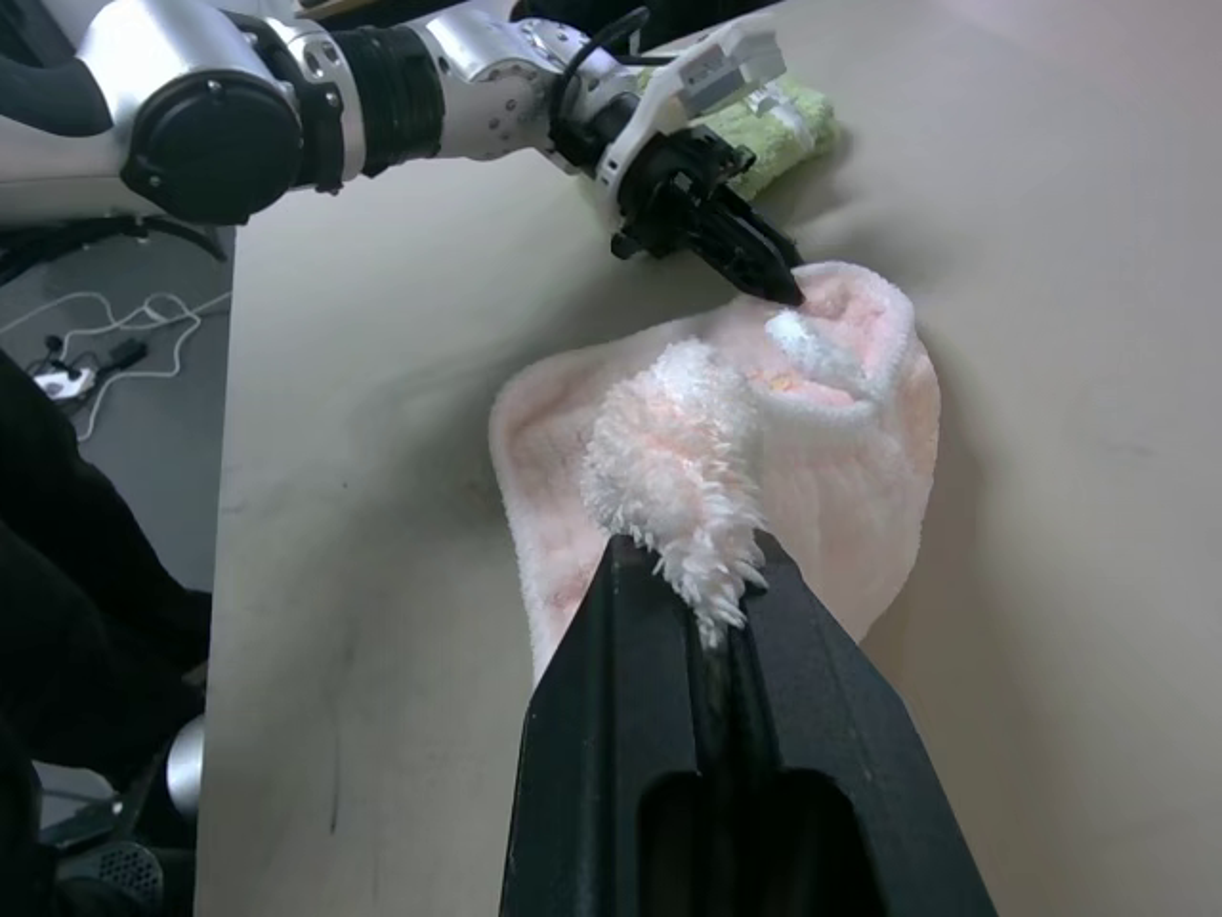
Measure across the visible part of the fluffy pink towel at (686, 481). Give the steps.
True span ~ 18.4 cm
Opposite edges: (508, 516), (937, 432)
Span in pixels = sqrt((937 - 508)**2 + (516 - 432)**2) = 437 px
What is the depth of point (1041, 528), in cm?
28.6
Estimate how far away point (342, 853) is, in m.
0.267
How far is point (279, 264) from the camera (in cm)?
53.1
